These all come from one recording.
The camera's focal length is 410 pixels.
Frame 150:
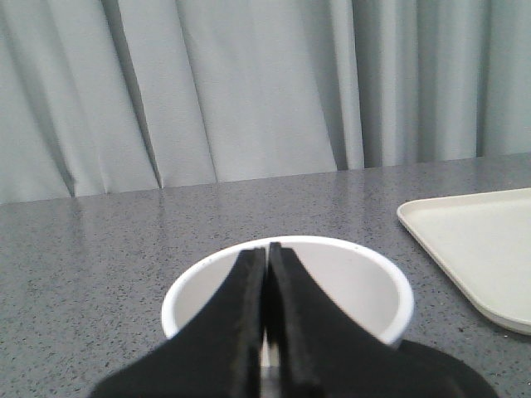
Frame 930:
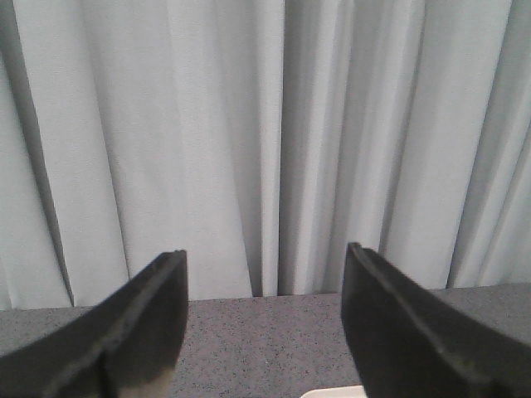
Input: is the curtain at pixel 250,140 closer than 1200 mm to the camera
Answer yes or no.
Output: yes
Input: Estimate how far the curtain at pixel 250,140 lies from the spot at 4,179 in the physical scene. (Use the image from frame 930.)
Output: Best guess: 332 mm.
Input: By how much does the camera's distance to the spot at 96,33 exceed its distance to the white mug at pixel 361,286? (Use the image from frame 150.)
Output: by 391 mm
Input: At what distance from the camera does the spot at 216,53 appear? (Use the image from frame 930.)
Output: 526 mm or so.
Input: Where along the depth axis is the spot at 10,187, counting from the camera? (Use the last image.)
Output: Looks like 547 mm.
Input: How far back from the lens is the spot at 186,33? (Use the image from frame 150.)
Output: Roughly 601 mm.
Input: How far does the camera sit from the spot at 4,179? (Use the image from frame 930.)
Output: I'd say 543 mm.
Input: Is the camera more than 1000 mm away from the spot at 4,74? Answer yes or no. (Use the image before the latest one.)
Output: no
